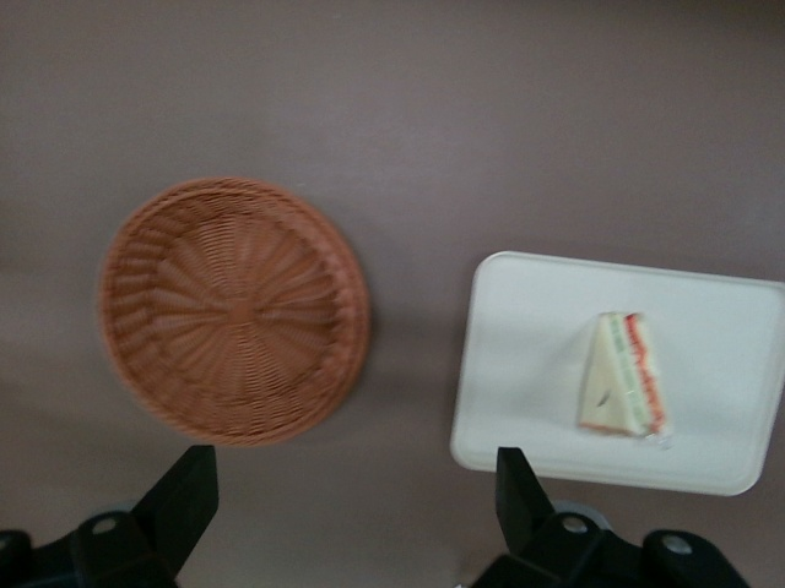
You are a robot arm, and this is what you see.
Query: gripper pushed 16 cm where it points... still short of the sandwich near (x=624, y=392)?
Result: Yes.
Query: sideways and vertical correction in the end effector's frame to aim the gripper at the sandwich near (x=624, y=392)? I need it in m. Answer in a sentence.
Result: In the tool frame, pointing the fingers straight at the sandwich near (x=624, y=392) calls for a shift of 0.253 m to the right and 0.098 m down.
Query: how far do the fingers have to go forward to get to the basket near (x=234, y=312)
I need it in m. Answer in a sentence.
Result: The along-axis distance from the fingertips to the basket near (x=234, y=312) works out to 0.388 m.
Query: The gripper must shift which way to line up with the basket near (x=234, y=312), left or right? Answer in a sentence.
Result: Relative to the end effector, the basket near (x=234, y=312) falls on the left.
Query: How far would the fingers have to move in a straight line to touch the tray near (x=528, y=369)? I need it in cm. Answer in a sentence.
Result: From the fingertips, the distance to the tray near (x=528, y=369) comes to 43.6 cm.
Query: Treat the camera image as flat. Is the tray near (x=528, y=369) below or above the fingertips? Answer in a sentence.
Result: In the camera image, the tray near (x=528, y=369) is above the fingertips.
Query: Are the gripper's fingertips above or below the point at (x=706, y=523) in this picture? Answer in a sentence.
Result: The gripper's fingertips appear above the point at (x=706, y=523) in the picture.
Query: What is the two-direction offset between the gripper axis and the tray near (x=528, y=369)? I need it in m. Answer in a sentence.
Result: Aligning the claw with the tray near (x=528, y=369) in the gripper's frame takes 0.171 m to the right and 0.095 m down.
